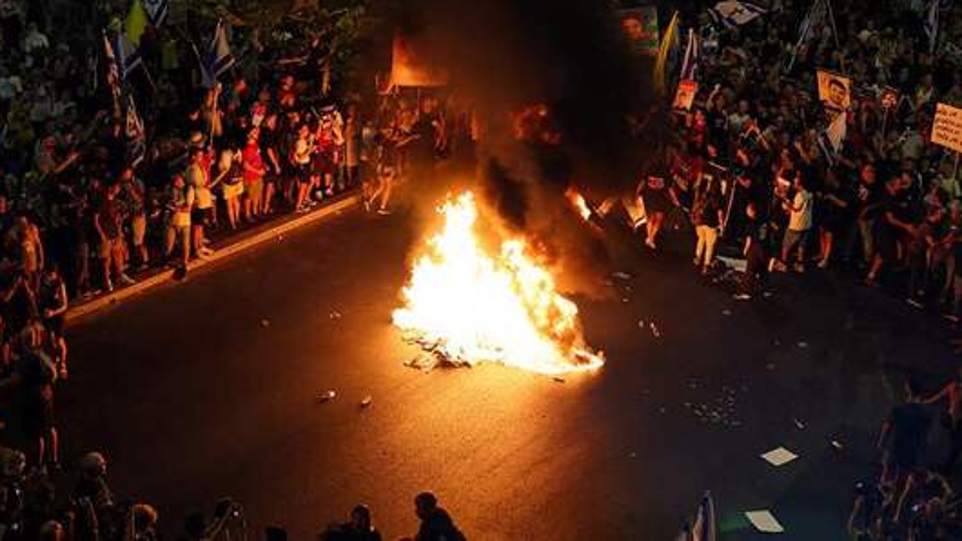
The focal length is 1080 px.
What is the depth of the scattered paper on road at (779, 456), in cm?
1084.4
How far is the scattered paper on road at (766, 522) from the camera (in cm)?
969.5
